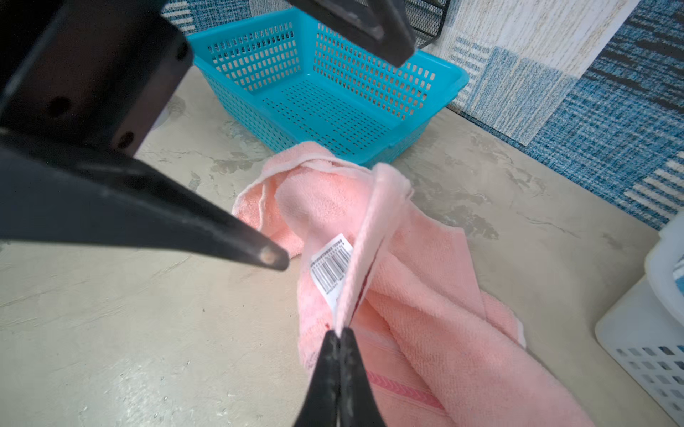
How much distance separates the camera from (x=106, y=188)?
5.3cm

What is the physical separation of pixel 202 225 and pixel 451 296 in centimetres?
24.8

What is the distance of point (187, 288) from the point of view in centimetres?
25.1

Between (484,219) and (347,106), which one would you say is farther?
(347,106)

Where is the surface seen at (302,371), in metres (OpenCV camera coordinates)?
(-0.032, 0.135, 0.214)

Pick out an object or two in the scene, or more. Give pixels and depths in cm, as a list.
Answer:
- pink towel (426, 289): 20.8 cm
- barcode label (332, 267): 12.5 cm
- table (111, 351): 21.6 cm
- teal basket (444, 79): 34.3 cm

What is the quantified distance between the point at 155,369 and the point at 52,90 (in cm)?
23.1

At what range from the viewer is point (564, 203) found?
341 mm

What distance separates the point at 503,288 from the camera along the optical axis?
26.6cm

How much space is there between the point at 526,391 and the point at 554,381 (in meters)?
0.029

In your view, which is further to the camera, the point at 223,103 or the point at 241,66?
the point at 241,66

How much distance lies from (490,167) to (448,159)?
64 millimetres

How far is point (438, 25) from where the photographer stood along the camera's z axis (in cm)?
43.1

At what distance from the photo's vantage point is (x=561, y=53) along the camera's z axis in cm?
34.6

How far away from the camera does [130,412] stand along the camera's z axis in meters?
0.193

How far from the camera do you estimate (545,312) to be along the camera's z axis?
0.253 meters

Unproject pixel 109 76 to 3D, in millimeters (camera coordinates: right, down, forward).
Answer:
(-76, -42, 80)
